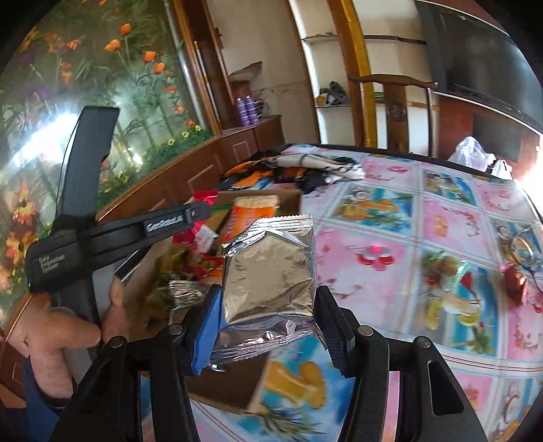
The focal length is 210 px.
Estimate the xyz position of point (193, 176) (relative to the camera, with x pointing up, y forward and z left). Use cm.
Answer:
(35.3, 117.8, 45.0)

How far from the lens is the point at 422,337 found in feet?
0.197

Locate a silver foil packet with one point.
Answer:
(268, 272)

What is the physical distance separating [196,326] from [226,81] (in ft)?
5.328

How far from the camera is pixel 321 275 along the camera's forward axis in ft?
0.775

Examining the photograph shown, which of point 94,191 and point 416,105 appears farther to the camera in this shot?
point 416,105

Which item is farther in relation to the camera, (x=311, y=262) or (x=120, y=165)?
(x=120, y=165)

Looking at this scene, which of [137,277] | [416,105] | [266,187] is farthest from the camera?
[416,105]

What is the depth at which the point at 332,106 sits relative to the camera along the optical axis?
115.9 cm

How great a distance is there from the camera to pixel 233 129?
137.9cm

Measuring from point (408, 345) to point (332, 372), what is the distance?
0.370 feet

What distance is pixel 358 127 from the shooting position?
1.185 m

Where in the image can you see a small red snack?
(514, 281)

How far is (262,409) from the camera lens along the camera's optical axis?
0.133 m

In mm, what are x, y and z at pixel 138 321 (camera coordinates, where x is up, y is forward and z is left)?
(-117, 224, 175)

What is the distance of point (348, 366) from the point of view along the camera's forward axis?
2.50 inches

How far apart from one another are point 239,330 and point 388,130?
3.560ft

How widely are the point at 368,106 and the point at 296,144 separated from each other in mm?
944

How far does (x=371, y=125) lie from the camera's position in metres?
1.159
